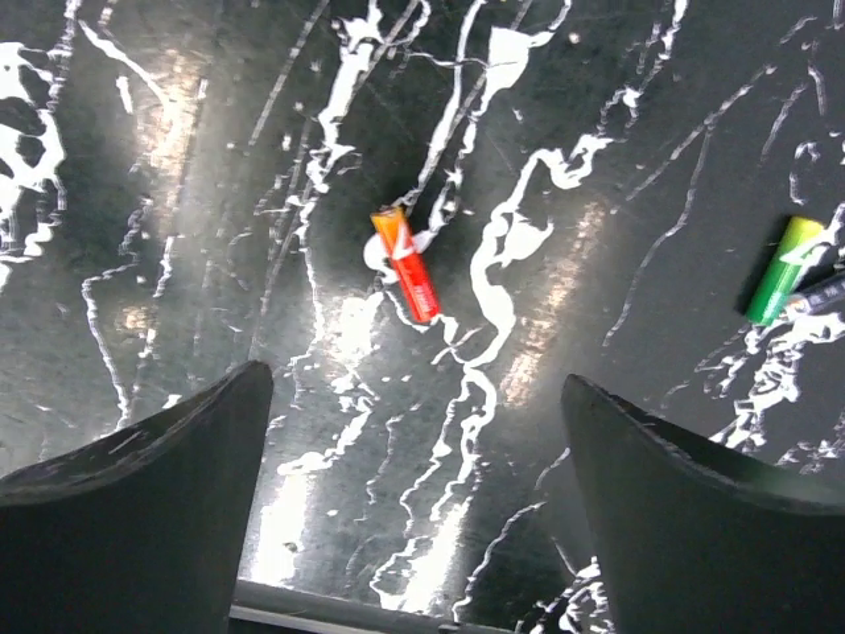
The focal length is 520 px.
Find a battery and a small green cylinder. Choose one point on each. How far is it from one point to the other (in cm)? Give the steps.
Battery: at (391, 225), depth ≈ 17.8 cm
Small green cylinder: at (802, 231), depth ≈ 19.3 cm
Gap across the image ≈ 15.4 cm
Depth gap = 19.3 − 17.8 = 1.5 cm
Distance = √(gap across the image² + depth gap²) = √(15.4² + 1.5²) = 15.5 cm
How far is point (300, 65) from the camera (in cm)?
16.6
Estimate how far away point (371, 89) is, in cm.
17.0
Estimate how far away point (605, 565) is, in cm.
11.7
